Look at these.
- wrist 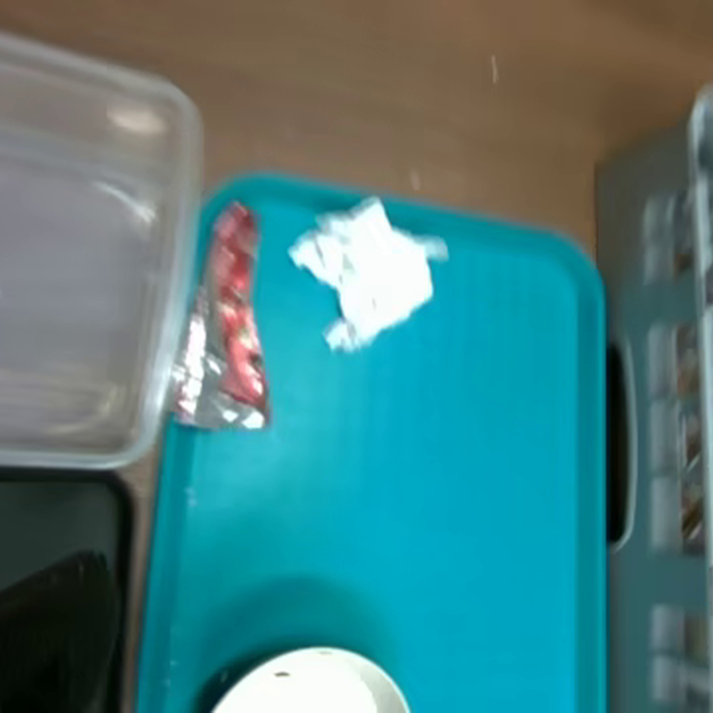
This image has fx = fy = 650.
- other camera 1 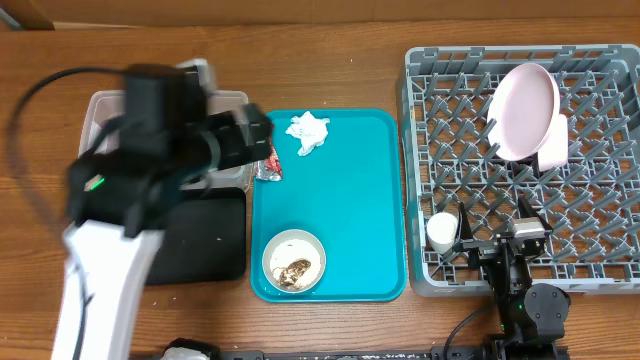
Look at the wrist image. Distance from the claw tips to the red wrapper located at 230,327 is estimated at 312 millimeters.
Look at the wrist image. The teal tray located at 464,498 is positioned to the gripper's right.
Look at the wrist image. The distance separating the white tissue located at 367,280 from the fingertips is 337 millimeters.
